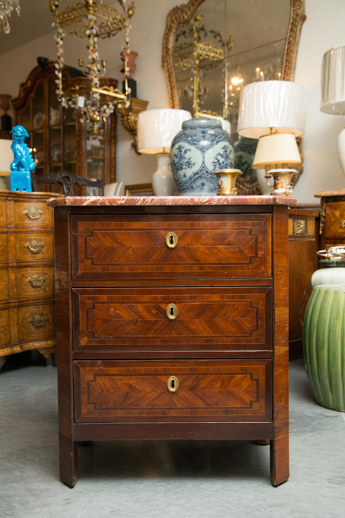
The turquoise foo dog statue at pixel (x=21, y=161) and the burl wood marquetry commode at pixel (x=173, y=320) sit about 1.78 m from each other.
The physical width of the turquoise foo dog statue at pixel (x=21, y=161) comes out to 0.12 m.
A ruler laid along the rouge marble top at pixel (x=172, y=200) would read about 0.79 m.
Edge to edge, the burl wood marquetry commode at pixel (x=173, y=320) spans 0.75 m.
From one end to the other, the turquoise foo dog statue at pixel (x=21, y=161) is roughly 0.35 m.
